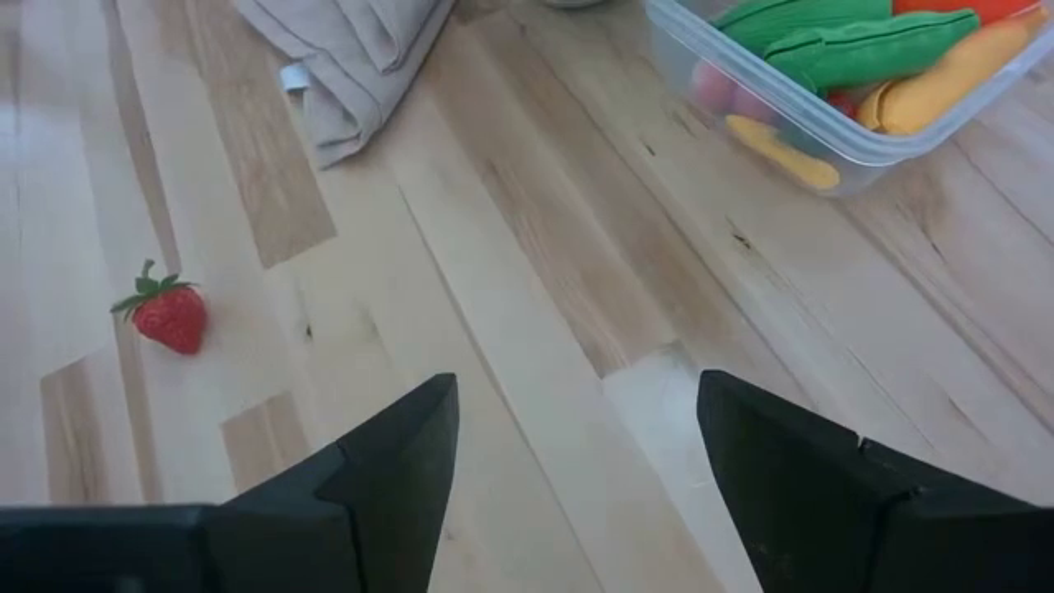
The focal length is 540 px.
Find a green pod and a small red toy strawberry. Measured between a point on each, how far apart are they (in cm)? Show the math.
Green pod: pixel (858, 55), depth ≈ 26.0 cm
Small red toy strawberry: pixel (167, 305), depth ≈ 27.0 cm
Difference in the image plane ≈ 36.7 cm
Depth difference = 27.0 − 26.0 = 1.0 cm
Straight-line distance = √(difference in the image plane² + depth difference²) = √(36.7² + 1.0²) = 36.7 cm
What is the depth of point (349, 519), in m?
0.06
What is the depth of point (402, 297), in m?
0.29
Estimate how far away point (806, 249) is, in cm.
27.4
